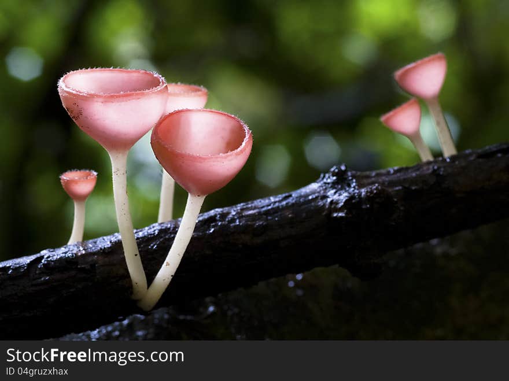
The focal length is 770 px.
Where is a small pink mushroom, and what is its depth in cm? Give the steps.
Position in the image: (117, 131)
Opposite edges: (109, 69), (140, 298)
Span in the image = √((140 − 109)² + (298 − 69)²) = 231 px
Physical span ≈ 3.9 cm
Distance from the camera = focal length × physical span / span in the image = 770 × 3.9 / 231 = 13.0 cm
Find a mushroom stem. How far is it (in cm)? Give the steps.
Position in the image: (127, 224)
Opposite edges: (114, 152), (139, 298)
Span in the image = √((139 − 114)² + (298 − 152)²) = 148 px
Physical span ≈ 2.7 cm
Distance from the camera = focal length × physical span / span in the image = 770 × 2.7 / 148 = 14.0 cm
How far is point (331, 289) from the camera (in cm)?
19.5
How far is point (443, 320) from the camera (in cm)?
19.7
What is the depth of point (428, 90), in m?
0.18
